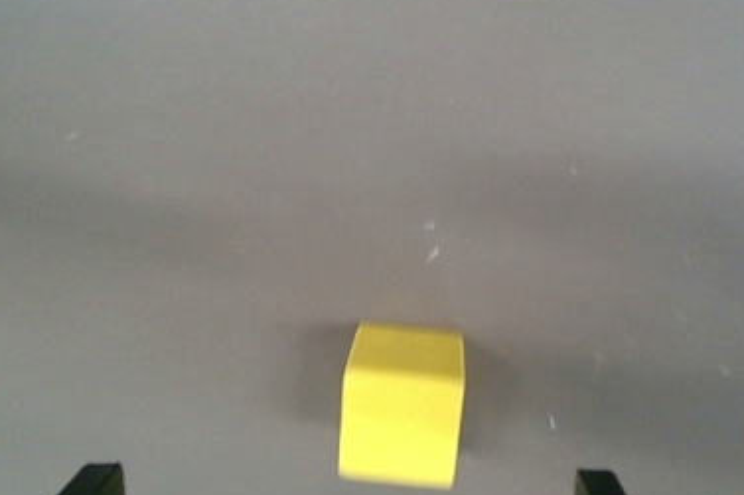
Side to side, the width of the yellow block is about 50 mm.
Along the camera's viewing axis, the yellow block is 315 mm out.
